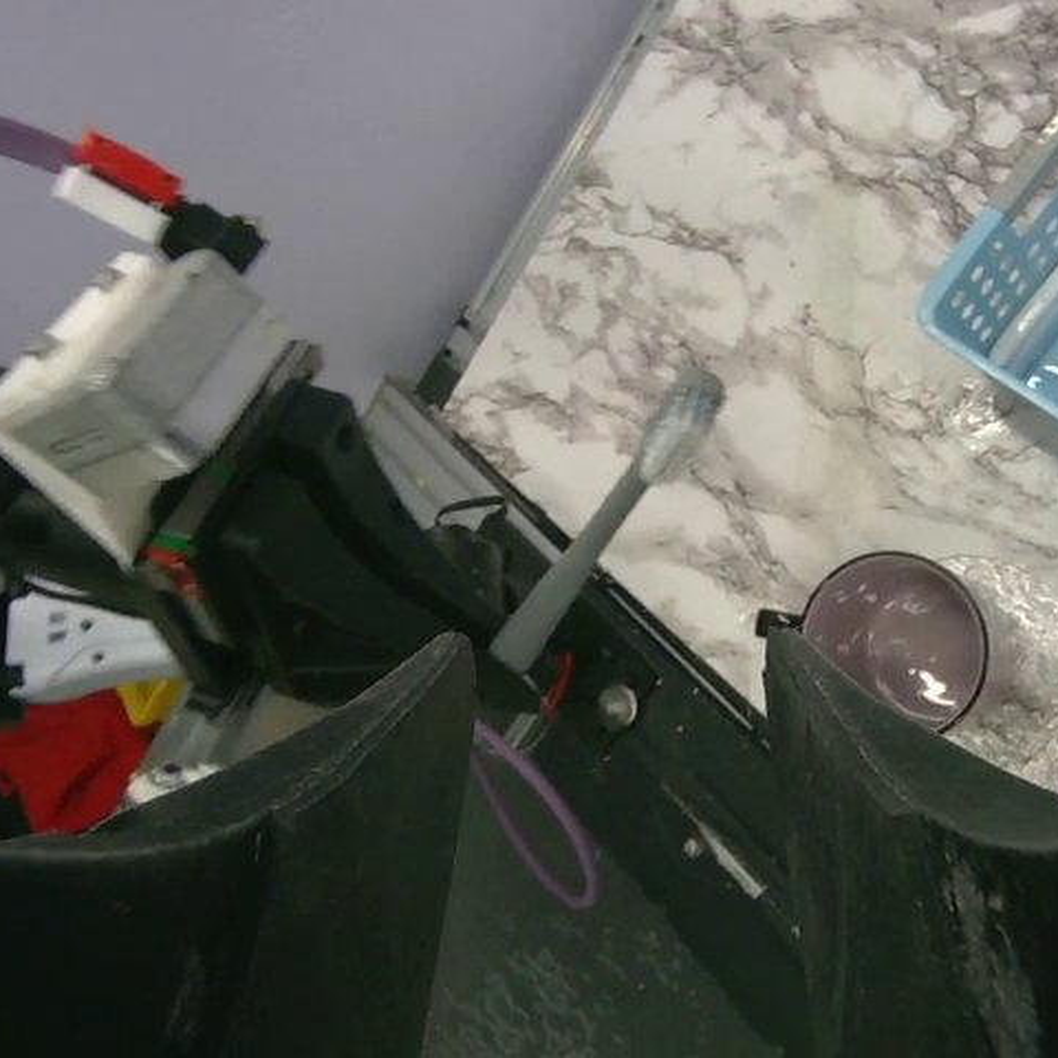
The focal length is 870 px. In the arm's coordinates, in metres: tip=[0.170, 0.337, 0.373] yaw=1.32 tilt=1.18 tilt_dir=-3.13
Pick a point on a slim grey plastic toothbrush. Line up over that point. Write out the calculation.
Slim grey plastic toothbrush: pixel (541, 607)
Going straight down, the gripper lands at: (1022, 704)
Error right in the image ~ -0.073 m
Error up in the image ~ 0.023 m
Image right, in the arm's axes = (cos(yaw), sin(yaw)) = (cos(1.32), sin(1.32)) = (0.248, 0.969)
Image up, in the arm's axes = (-sin(yaw), cos(yaw)) = (-0.969, 0.248)
Move = error right * image right + error up * image up = -0.073 * (0.248, 0.969) + 0.023 * (-0.969, 0.248) = (-0.040, -0.065) m
Goal = tip + move = (0.170, 0.337) + (-0.040, -0.065) = (0.130, 0.272) m
Length of the move = sqrt((-0.040)**2 + (-0.065)**2) = 0.076 m
Lined up already (within 0.02 m)? 0.076 >= 0.02, so no
